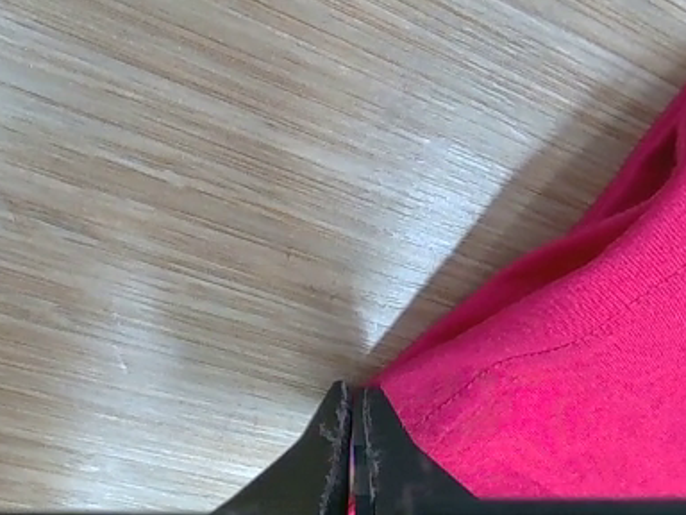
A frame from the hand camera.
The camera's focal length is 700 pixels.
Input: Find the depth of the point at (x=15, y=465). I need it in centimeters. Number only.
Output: 14.7
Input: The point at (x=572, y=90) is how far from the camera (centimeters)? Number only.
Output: 12.8
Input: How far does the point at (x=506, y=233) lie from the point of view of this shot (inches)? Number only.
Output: 5.5
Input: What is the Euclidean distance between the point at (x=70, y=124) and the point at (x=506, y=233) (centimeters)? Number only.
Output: 8.2
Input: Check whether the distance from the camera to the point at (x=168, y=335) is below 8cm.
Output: No.
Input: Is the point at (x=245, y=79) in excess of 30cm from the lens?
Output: No.
